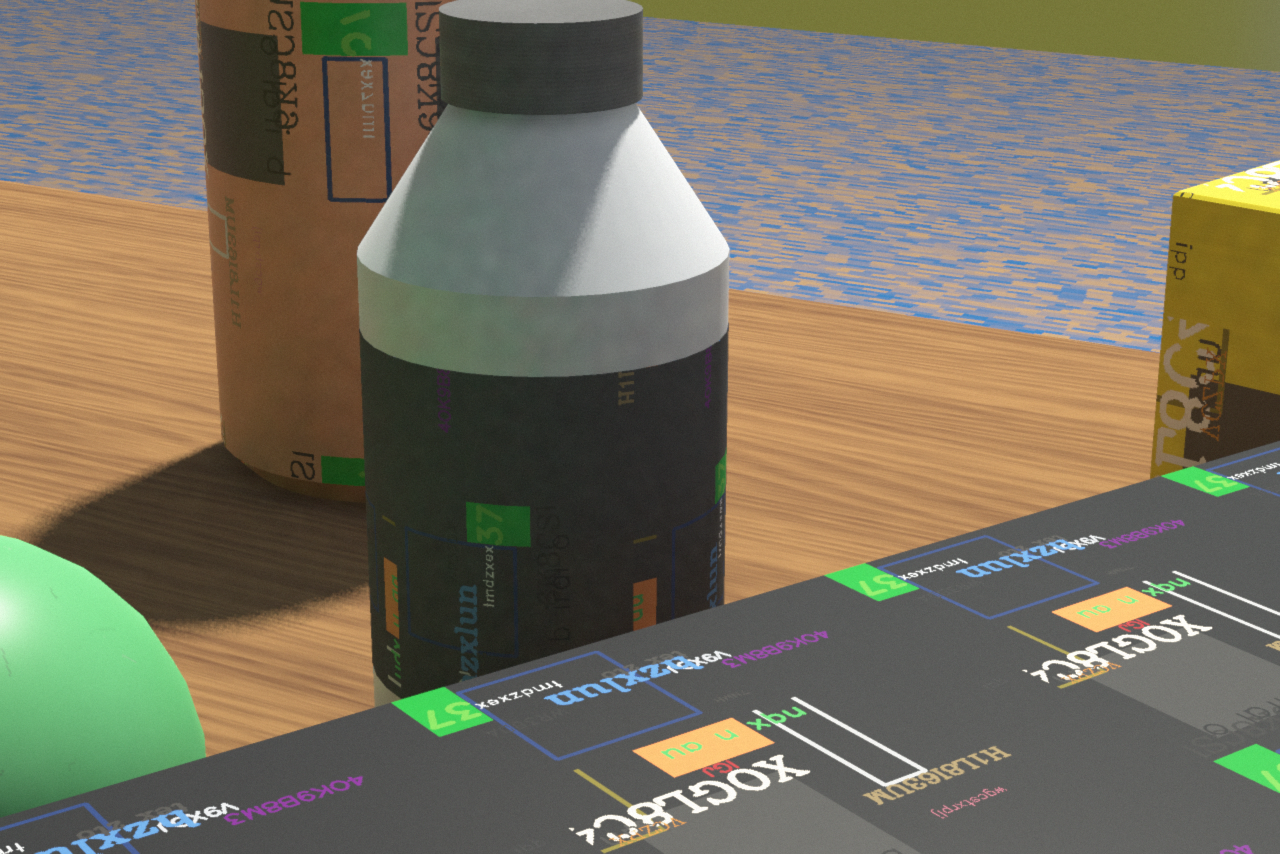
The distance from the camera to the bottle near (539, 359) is 12.4 inches.
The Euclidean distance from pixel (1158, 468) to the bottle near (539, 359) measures 8.1 inches.
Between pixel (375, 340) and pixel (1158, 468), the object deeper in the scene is pixel (1158, 468).
